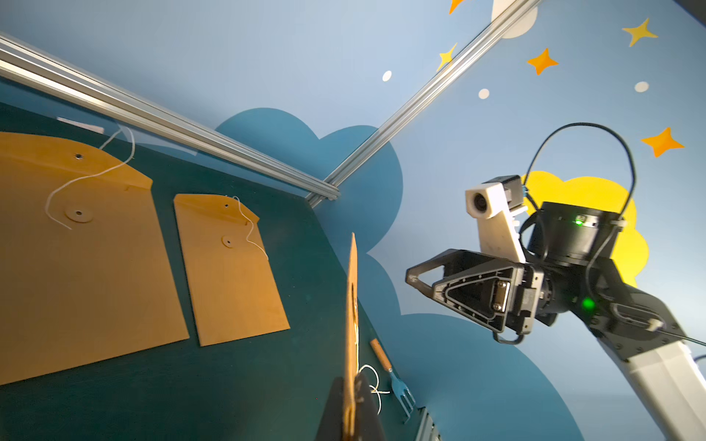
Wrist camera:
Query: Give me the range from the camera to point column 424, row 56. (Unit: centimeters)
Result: 59.6 cm
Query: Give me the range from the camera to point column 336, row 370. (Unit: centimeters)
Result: 50.8 cm
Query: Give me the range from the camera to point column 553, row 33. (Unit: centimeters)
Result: 59.0 cm
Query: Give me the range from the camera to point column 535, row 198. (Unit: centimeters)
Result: 60.4 cm
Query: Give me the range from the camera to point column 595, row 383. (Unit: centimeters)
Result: 55.1 cm
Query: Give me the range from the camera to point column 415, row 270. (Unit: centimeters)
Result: 28.2 cm
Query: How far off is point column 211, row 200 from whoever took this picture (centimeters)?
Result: 44.9 cm
